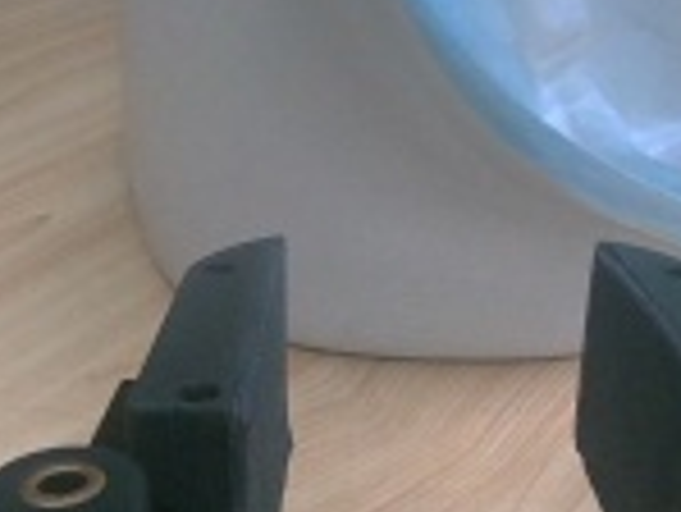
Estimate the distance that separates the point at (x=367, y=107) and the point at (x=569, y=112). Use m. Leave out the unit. 0.044
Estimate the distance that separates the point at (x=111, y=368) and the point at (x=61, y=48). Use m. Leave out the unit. 0.144
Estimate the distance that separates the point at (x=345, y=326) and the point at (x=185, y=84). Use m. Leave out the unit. 0.077
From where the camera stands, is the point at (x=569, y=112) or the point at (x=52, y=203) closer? point at (x=569, y=112)
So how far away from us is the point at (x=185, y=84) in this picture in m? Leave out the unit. 0.223
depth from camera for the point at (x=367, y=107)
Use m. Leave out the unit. 0.209
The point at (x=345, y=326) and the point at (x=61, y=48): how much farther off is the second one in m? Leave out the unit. 0.094
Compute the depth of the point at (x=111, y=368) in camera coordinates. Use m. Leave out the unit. 0.264
